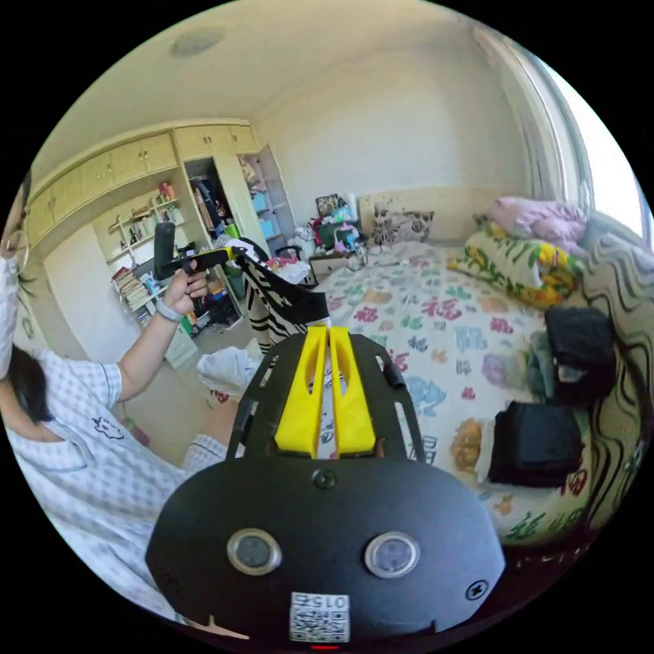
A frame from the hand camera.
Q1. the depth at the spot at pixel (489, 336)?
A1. About 21.1 in from the camera.

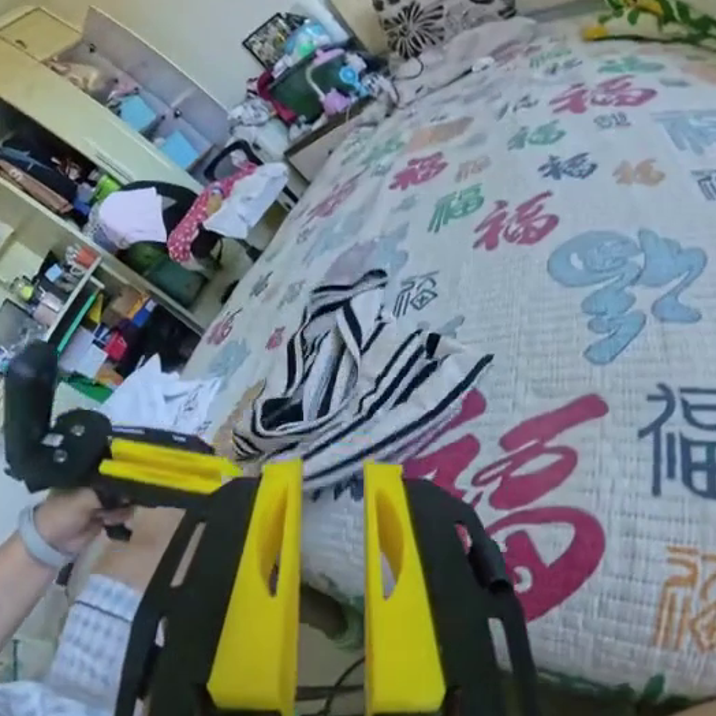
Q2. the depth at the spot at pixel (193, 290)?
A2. About 84.0 in from the camera.

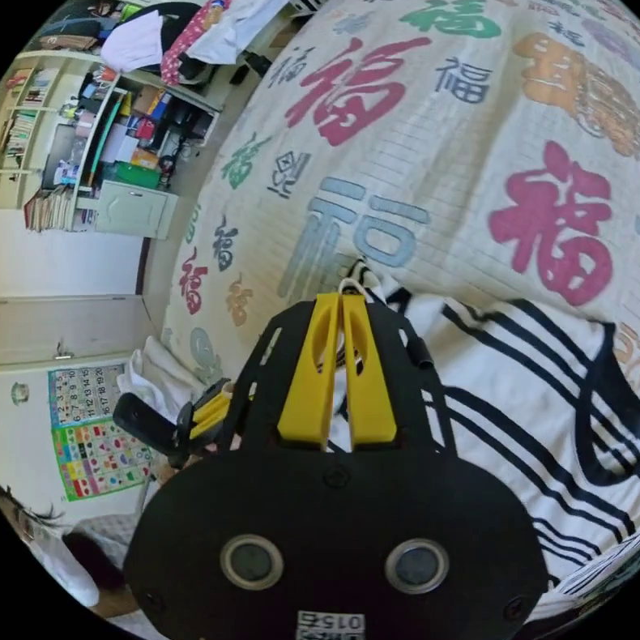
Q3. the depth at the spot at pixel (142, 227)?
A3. About 48.5 in from the camera.

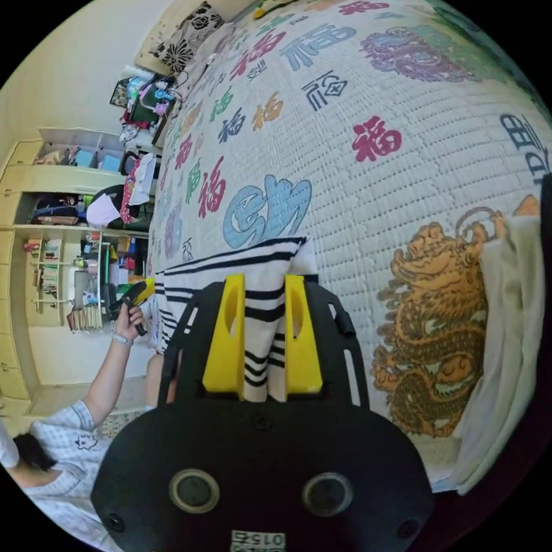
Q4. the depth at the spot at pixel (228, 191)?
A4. About 9.0 in from the camera.

